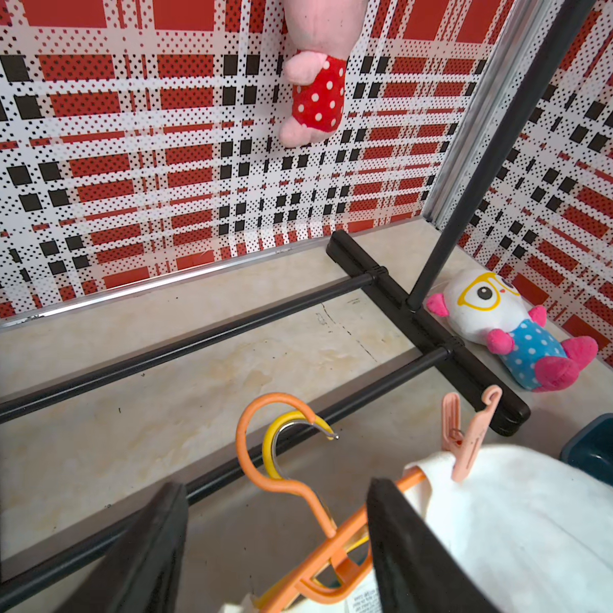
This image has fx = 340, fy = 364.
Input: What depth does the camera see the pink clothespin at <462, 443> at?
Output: about 9.6 inches
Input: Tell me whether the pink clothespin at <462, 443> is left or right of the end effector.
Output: right
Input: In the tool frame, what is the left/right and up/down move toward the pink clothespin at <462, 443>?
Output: 5.2 inches right and 4.2 inches down
